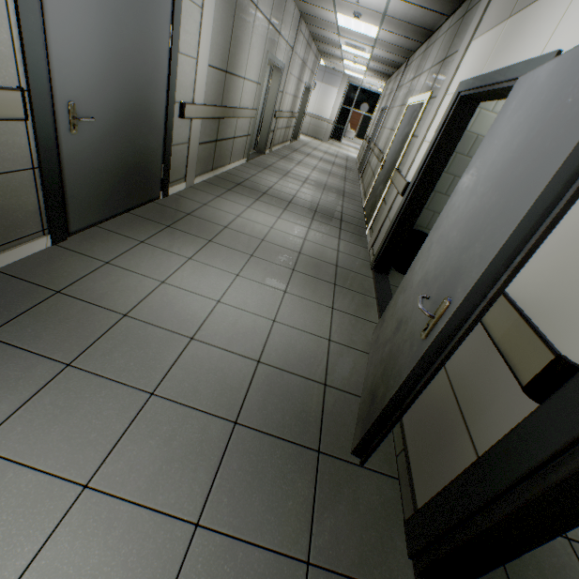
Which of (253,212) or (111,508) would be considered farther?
(253,212)

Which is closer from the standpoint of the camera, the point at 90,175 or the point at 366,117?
the point at 90,175

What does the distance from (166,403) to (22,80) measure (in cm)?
222

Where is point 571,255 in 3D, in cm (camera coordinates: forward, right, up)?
(112, 106, 13)

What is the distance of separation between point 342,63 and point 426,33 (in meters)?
8.12

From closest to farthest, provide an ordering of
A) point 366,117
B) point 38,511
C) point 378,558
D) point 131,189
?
point 38,511 → point 378,558 → point 131,189 → point 366,117

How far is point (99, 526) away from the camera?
3.91 ft

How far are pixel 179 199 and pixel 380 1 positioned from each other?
477 centimetres

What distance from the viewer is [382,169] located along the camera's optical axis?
604cm

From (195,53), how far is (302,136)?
45.6 feet

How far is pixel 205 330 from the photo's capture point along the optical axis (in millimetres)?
2235

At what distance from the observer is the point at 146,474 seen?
54.4 inches

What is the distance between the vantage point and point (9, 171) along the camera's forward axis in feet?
6.66

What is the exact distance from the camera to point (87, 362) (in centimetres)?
176

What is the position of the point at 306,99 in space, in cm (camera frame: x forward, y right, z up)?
(1291, 72, 818)

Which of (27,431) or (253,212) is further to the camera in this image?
(253,212)

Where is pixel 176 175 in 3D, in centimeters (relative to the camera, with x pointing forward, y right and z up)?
(423, -158, 161)

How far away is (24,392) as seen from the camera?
60.0 inches

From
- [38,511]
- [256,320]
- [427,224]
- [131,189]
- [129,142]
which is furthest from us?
[427,224]

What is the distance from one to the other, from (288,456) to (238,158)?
21.0 ft

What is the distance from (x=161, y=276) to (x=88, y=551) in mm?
1892

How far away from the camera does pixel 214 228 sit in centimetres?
372

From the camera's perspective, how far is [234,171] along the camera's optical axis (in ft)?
20.4
